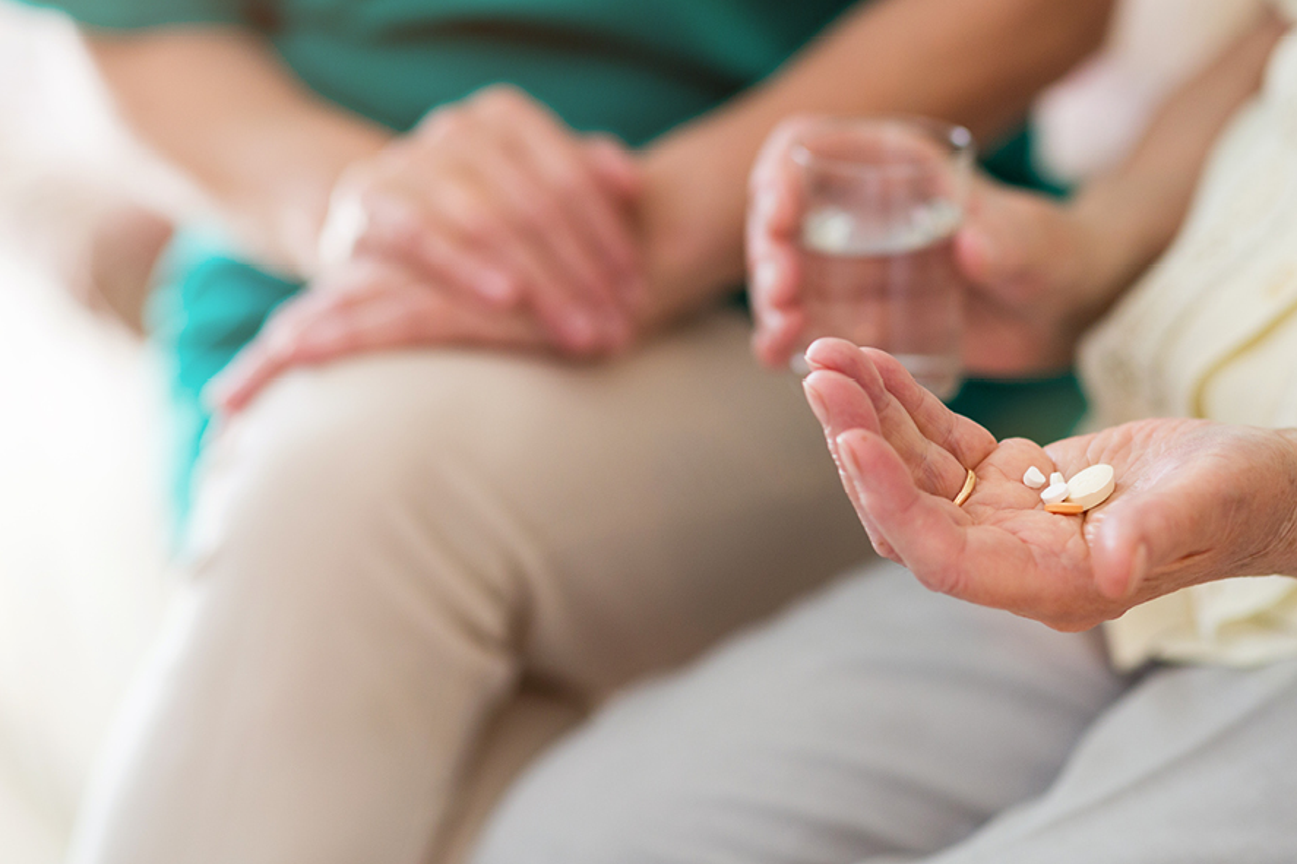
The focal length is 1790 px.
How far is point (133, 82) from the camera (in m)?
0.866
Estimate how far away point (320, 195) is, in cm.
81.5
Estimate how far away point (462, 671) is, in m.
0.699
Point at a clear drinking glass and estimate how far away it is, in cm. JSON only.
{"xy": [885, 239], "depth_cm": 65.8}
